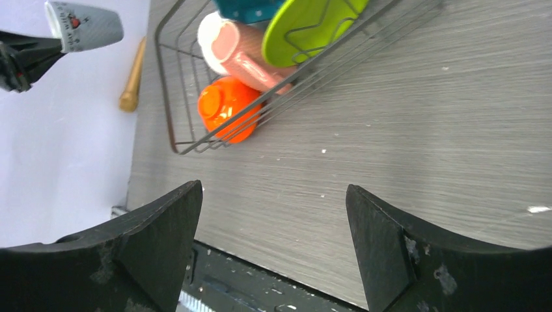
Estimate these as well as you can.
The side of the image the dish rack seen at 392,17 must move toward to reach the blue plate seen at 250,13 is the left.
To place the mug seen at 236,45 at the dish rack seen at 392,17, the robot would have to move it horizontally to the right in the image.
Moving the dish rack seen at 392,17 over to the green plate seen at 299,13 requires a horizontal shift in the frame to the left.
